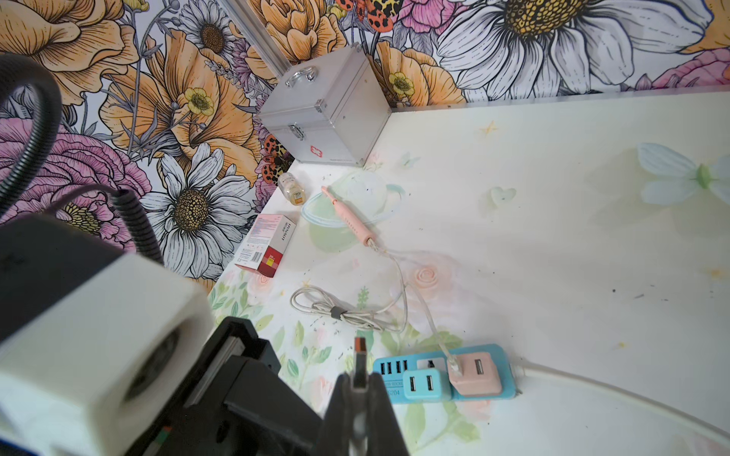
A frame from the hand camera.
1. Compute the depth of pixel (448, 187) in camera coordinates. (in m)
0.441 m.
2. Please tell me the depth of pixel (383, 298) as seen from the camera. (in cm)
41.2 cm.
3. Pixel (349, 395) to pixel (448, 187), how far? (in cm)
41.4 cm.
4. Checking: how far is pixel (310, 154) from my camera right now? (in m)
0.645 m.
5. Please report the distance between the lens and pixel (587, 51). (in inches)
14.1 in.
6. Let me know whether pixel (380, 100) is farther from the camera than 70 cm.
No.
